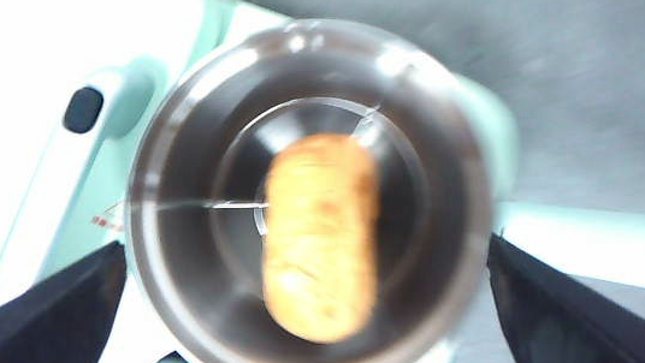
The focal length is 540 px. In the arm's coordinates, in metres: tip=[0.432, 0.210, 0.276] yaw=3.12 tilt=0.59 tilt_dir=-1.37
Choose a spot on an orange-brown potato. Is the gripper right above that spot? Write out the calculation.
Orange-brown potato: at (320, 234)
Spot straight below the gripper: (342, 248)
Error right in the image ~ -0.009 m
Error up in the image ~ 0.006 m
Image right, in the arm's axes = (cos(yaw), sin(yaw)) = (cos(3.12), sin(3.12)) = (-1.000, 0.022)
Image up, in the arm's axes = (-sin(yaw), cos(yaw)) = (-0.022, -1.000)
Move = error right * image right + error up * image up = -0.009 * (-1.000, 0.022) + 0.006 * (-0.022, -1.000) = (0.009, -0.006) m
Target = tip + move = (0.432, 0.210) + (0.009, -0.006) = (0.441, 0.204) m
Length of the move = sqrt(0.009**2 + (-0.006)**2) = 0.011 m
Lined up (within 0.02 m)? 0.011 < 0.02, so yes
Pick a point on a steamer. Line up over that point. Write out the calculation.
Steamer: at (309, 202)
Spot straight below the gripper: (342, 248)
Error right in the image ~ -0.013 m
Error up in the image ~ 0.019 m
Image right, in the arm's axes = (cos(yaw), sin(yaw)) = (cos(3.12), sin(3.12)) = (-1.000, 0.022)
Image up, in the arm's axes = (-sin(yaw), cos(yaw)) = (-0.022, -1.000)
Move = error right * image right + error up * image up = -0.013 * (-1.000, 0.022) + 0.019 * (-0.022, -1.000) = (0.013, -0.019) m
Target = tip + move = (0.432, 0.210) + (0.013, -0.019) = (0.445, 0.191) m
Length of the move = sqrt(0.013**2 + (-0.019)**2) = 0.023 m
Lined up before the move (within 0.02 m)? 0.023 >= 0.02, so no
